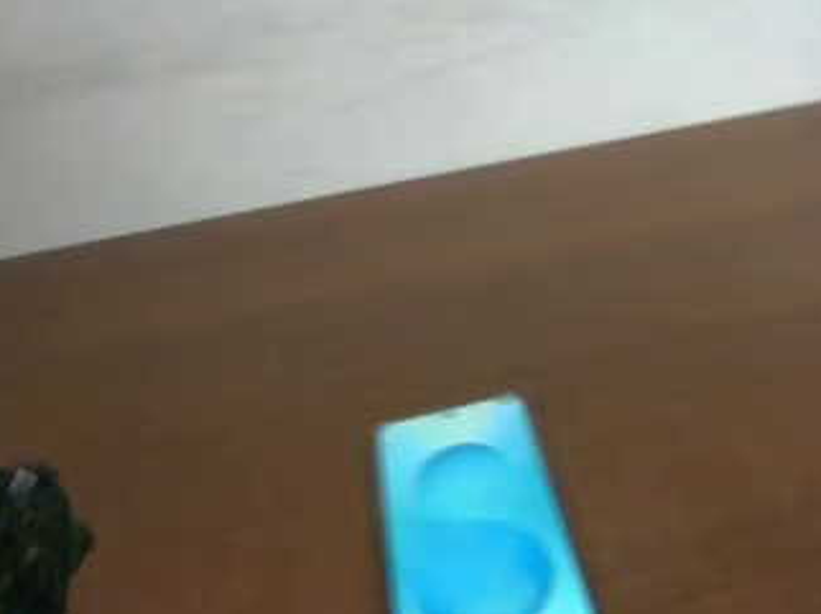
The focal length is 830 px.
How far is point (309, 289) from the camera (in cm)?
51.8
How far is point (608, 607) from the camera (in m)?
0.29
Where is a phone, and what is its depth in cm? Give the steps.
Pixel: (485, 582)
Opposite edges: (387, 547), (567, 530)
Size in the image = √((567 − 387)² + (547 − 530)²) = 181 px
Physical size ≈ 7.0 cm
Depth = focal length × physical size / size in the image = 830 × 7.0 / 181 = 32.1 cm
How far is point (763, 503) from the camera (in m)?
0.32
